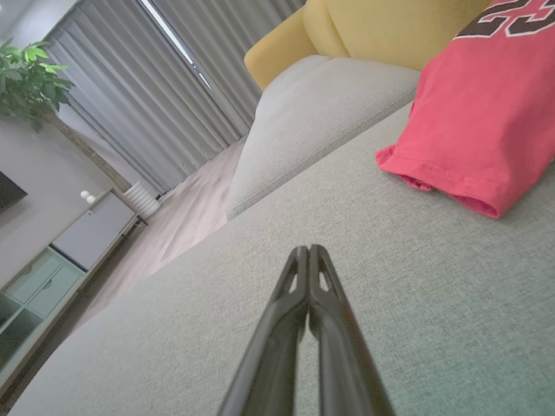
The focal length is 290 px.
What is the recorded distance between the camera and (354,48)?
4.137 ft

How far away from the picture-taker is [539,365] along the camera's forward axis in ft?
0.356

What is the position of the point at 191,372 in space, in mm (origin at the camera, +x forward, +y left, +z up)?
(237, 71, -136)

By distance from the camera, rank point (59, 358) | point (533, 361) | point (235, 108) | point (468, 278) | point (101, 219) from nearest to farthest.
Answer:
point (533, 361)
point (468, 278)
point (59, 358)
point (101, 219)
point (235, 108)

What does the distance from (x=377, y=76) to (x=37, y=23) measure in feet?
13.150

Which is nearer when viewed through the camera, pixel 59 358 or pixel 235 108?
pixel 59 358

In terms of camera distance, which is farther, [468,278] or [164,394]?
[164,394]

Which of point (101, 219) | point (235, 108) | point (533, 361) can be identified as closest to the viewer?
point (533, 361)

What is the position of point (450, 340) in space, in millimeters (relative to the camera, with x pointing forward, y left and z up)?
(137, -88, -68)

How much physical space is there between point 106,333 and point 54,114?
11.247 feet

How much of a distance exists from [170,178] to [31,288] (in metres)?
2.307

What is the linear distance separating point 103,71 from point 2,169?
156.8 centimetres

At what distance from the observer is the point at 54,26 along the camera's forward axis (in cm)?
325.9

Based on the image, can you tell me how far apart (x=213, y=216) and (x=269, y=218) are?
1.649 meters

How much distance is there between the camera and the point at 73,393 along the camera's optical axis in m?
0.345

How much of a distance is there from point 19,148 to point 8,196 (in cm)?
66.9

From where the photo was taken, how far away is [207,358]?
0.236 metres

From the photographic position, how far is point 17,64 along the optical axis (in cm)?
278.6

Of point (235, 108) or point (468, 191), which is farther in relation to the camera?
point (235, 108)

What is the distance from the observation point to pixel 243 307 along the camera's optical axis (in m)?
0.255

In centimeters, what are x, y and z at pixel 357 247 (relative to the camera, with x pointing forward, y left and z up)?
(22.4, -6.3, -3.1)

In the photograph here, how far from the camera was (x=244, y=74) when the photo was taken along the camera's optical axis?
3487 mm

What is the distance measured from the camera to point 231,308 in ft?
0.869
